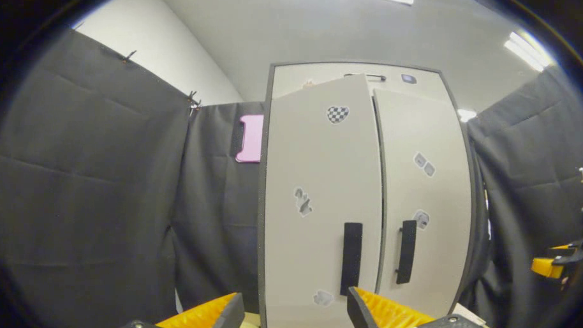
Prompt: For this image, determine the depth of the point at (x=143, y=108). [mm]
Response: 879 millimeters

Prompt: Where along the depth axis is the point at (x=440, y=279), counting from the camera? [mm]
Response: 291 millimeters

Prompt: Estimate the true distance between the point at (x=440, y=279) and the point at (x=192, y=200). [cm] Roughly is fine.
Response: 115 centimeters

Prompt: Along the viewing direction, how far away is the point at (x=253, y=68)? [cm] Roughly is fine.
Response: 235 centimeters

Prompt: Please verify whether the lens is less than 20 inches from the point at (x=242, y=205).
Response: No

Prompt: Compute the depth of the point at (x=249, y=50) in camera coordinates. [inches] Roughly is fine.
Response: 78 inches

